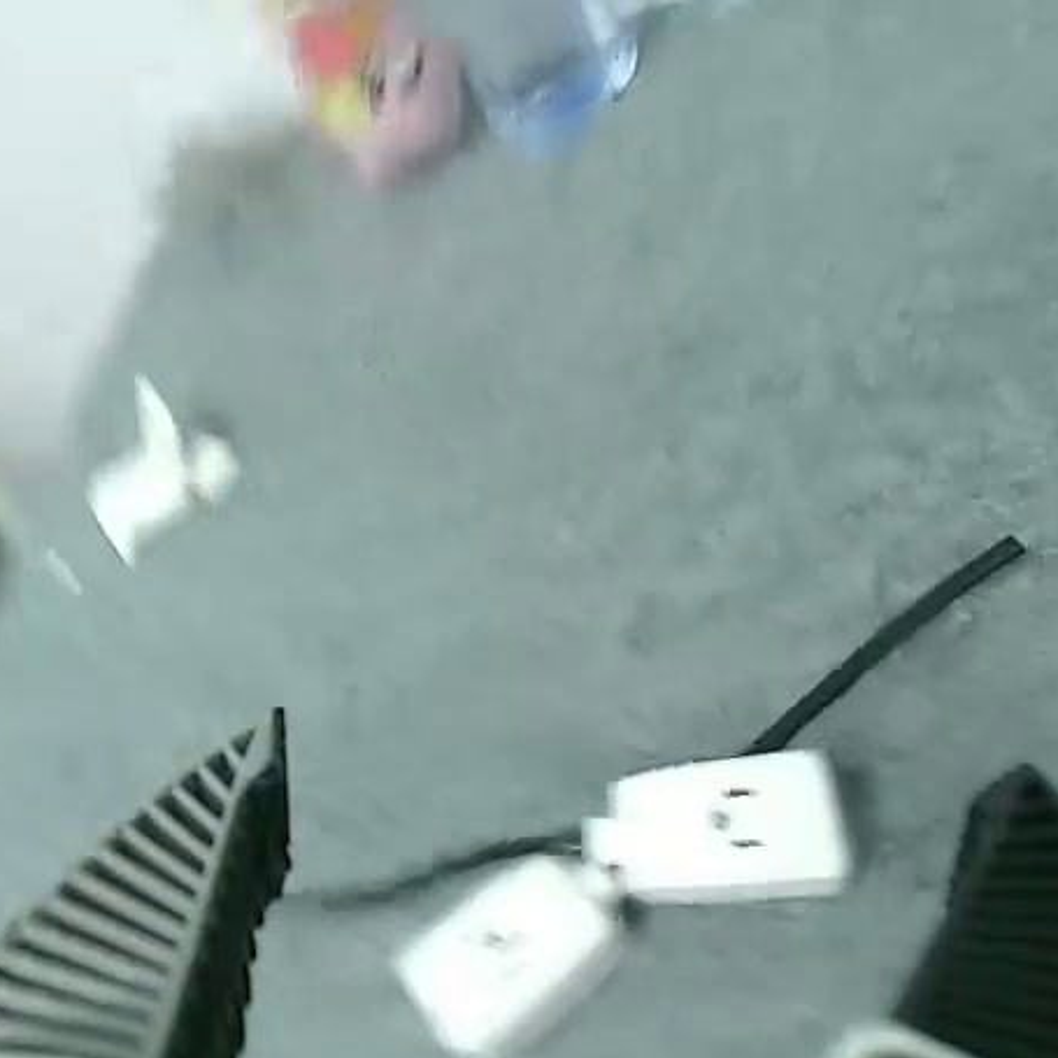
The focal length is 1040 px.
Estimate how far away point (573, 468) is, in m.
0.328
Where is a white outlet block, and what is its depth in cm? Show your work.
Location: (728, 831)
Edges: (586, 838), (843, 821)
Size in the image = sqrt((843 - 586)**2 + (838 - 821)**2) = 258 px
Actual size ~ 5.9 cm
Distance from the camera = focal length * actual size / size in the image = 1040 * 5.9 / 258 = 23.8 cm
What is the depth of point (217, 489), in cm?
41.5
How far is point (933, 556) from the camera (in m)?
0.257
